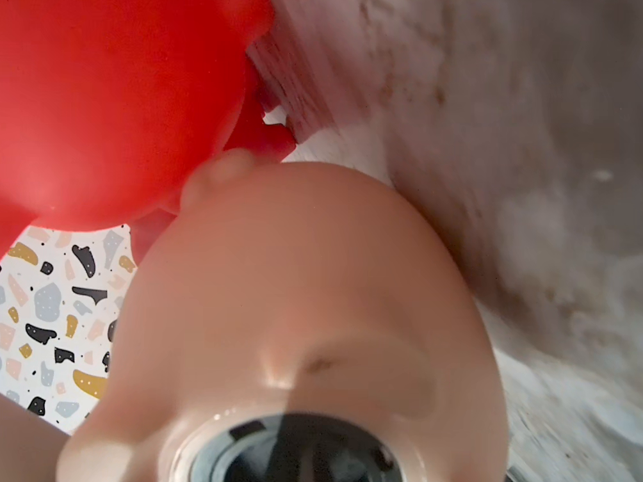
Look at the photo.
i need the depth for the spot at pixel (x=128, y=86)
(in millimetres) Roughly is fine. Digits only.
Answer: 105
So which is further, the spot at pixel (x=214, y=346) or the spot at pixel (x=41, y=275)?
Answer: spot at pixel (x=41, y=275)
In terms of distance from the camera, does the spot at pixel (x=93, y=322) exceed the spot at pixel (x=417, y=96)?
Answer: yes
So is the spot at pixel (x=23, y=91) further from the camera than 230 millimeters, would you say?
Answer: no
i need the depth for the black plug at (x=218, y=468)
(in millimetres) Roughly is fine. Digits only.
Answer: 87
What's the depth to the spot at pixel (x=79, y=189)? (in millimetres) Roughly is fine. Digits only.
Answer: 112
